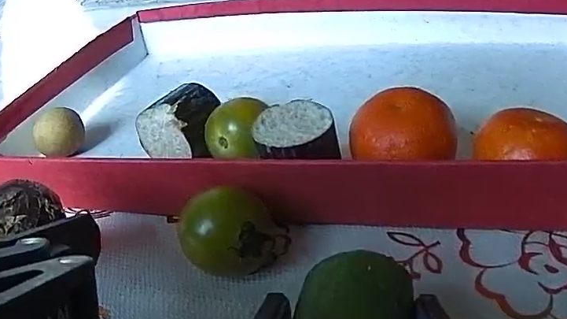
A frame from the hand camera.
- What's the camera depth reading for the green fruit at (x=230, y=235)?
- 194 mm.
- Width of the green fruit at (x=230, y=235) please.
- 33 mm.
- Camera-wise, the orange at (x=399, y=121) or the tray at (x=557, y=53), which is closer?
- The orange.
